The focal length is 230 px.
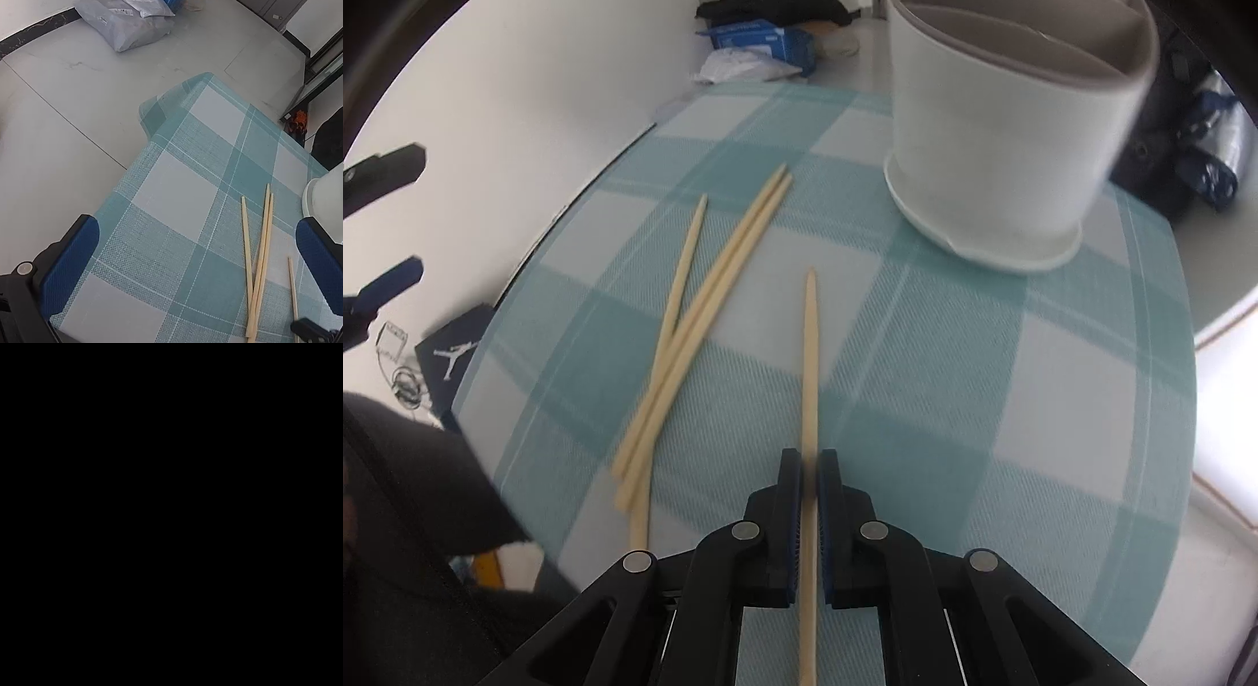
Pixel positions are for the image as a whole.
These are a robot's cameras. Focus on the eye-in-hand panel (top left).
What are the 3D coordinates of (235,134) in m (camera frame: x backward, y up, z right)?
(-0.308, 0.051, 0.087)

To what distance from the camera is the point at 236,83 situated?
43.50 inches

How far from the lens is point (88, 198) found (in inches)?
23.99

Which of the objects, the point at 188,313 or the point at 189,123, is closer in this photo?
the point at 188,313

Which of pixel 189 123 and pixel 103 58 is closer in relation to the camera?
pixel 189 123

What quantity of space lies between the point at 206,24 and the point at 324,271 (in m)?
1.58

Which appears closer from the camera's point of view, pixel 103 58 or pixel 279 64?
pixel 103 58

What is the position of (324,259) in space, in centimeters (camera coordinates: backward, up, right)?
(-7.3, -3.6, 5.9)

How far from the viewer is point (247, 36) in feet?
4.83

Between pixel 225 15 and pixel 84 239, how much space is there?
1.93 meters

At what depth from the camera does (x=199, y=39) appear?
115.9cm

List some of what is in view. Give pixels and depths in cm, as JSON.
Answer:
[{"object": "teal checked tablecloth", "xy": [165, 183], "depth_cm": 23.3}]

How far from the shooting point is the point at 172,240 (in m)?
0.21

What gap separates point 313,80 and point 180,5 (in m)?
0.92

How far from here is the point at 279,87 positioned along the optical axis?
1296mm

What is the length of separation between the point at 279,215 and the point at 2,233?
61.9 centimetres

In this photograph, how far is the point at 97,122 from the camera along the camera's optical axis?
0.71 m

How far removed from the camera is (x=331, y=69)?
85.4 centimetres
